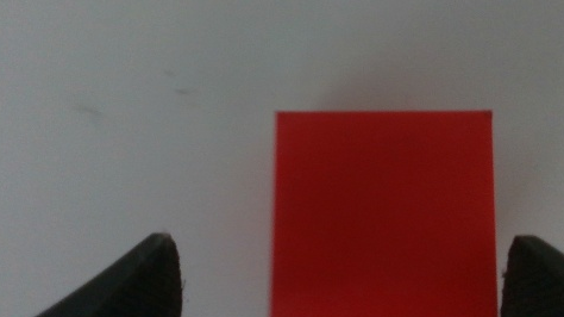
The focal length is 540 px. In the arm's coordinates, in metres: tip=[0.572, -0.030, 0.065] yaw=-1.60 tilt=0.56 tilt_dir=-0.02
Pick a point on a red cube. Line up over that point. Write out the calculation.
Red cube: at (382, 221)
Where the gripper would land: (338, 276)
Error right in the image ≈ 0.011 m
Error up in the image ≈ 0.012 m
Image right, in the arm's axes = (cos(yaw), sin(yaw)) = (cos(-1.60), sin(-1.60)) = (-0.029, -1.000)
Image up, in the arm's axes = (-sin(yaw), cos(yaw)) = (1.000, -0.029)
Move = error right × image right + error up × image up = 0.011 × (-0.029, -1.000) + 0.012 × (1.000, -0.029) = (0.012, -0.011) m
New position = tip + move = (0.572, -0.030) + (0.012, -0.011) = (0.584, -0.041) m
Length of the move = √(0.012² + (-0.011)²) = 0.016 m
Already lined up (within 0.02 m)? 0.016 < 0.02, so yes
